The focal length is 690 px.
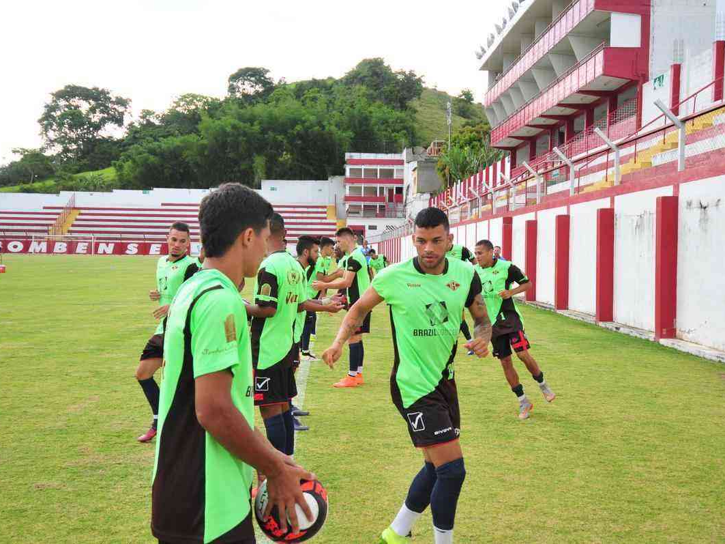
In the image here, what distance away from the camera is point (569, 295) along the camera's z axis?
1882cm

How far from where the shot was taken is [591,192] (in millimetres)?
16834

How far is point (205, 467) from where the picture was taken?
225cm

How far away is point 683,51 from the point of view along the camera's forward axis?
30.5 m

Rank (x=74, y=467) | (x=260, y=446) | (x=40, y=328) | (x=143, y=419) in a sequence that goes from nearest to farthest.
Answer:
(x=260, y=446) → (x=74, y=467) → (x=143, y=419) → (x=40, y=328)

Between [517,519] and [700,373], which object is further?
[700,373]

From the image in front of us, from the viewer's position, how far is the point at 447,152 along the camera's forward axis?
72.9 meters

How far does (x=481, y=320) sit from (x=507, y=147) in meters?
45.8

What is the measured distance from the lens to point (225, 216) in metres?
2.36

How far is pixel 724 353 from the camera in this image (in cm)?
1088

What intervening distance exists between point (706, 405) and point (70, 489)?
6890mm

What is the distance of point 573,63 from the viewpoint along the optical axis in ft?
122

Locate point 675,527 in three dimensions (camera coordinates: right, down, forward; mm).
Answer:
(2009, 1638, 4478)

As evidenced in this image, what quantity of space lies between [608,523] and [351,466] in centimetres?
203

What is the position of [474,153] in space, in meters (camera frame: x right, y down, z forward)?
(11.27, -11.97, 69.81)

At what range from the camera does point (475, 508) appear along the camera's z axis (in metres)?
4.77

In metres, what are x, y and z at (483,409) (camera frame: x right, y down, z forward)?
(1.38, 1.57, 7.89)

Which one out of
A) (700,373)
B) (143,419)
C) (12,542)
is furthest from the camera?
(700,373)

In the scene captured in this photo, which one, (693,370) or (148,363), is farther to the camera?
(693,370)

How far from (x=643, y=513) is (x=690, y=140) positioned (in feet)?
36.4

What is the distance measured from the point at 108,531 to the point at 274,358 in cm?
175

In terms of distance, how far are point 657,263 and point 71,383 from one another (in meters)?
10.1
